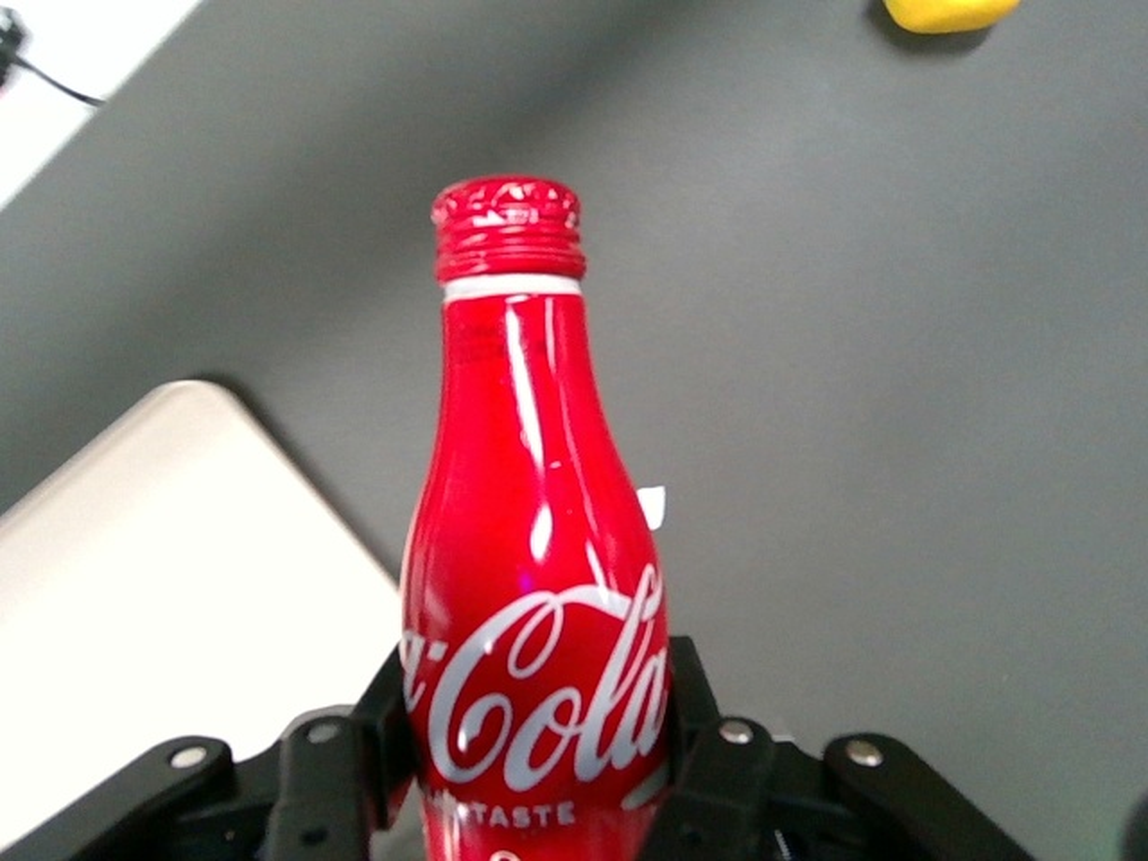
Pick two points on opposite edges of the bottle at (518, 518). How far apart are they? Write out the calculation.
Real size: about 3.8 cm
Opposite edges: (413, 518), (643, 518)
Size in pixels = 643 - 413 = 230 px
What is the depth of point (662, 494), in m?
0.478
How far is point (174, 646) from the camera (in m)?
0.494
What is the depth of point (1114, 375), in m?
0.467
